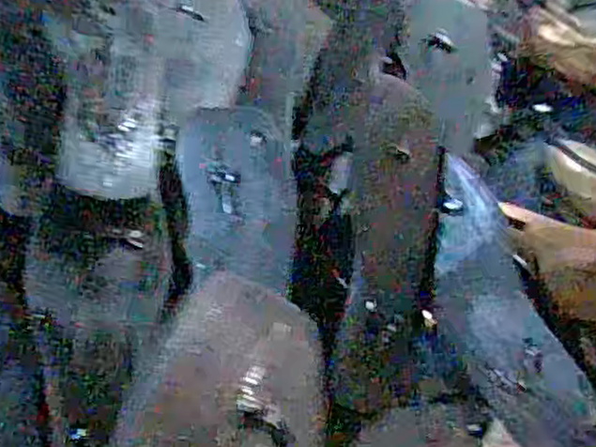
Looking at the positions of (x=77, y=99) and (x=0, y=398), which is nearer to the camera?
(x=0, y=398)

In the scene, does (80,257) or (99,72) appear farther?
(99,72)

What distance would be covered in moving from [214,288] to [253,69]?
21.0 cm

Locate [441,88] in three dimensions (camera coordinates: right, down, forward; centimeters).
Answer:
(13.5, -12.6, 62.6)

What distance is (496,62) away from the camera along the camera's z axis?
26.87 inches

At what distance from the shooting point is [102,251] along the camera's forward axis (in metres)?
0.483

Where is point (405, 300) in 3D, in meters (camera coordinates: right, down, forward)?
(0.085, 0.061, 0.528)

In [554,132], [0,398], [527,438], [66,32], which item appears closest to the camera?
[0,398]

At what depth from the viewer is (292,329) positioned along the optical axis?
1.619 feet

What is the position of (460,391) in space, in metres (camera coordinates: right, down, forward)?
(0.126, 0.130, 0.518)

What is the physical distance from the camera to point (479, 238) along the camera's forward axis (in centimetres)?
54.3

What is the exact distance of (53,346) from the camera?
46.4 cm

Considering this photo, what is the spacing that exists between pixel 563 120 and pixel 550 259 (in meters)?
0.188

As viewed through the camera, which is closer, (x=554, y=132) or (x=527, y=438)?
(x=527, y=438)

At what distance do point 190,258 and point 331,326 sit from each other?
0.117 meters

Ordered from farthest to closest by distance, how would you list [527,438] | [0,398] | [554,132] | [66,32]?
1. [554,132]
2. [66,32]
3. [527,438]
4. [0,398]

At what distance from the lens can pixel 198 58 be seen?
0.584 m

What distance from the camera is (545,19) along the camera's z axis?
712 mm

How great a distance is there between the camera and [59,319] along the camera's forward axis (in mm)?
469

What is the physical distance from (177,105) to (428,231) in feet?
0.747

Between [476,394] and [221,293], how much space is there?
0.212m

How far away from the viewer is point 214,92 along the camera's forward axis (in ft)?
1.842

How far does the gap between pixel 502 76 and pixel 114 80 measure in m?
0.384
